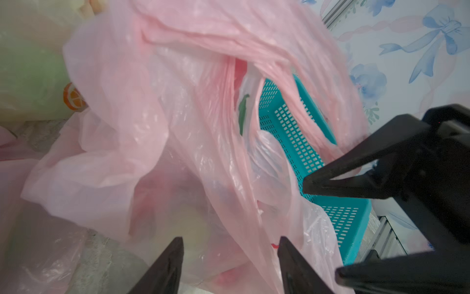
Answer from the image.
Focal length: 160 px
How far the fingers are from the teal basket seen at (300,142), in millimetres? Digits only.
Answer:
404
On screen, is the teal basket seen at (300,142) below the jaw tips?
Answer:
no
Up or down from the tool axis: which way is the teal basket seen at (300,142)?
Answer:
down
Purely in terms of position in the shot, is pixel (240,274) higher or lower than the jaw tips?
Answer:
lower
